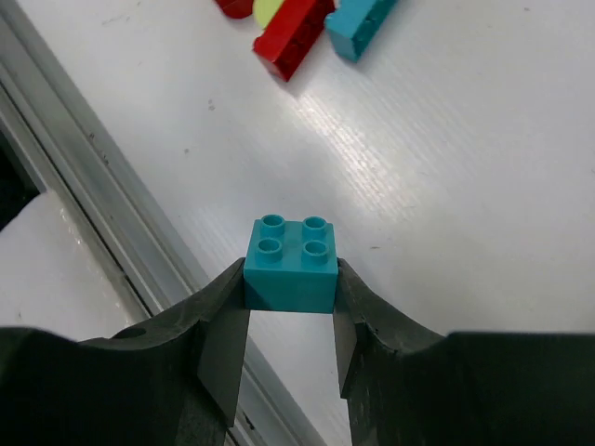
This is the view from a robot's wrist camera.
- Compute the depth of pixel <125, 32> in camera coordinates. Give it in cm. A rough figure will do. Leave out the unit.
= 31
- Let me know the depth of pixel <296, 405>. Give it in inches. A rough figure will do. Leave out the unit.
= 10
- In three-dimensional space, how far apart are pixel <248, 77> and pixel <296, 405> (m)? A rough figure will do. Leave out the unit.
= 0.24
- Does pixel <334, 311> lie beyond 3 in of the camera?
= yes
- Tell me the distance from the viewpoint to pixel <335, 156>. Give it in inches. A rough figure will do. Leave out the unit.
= 10
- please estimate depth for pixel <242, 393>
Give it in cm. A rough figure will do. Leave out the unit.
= 27
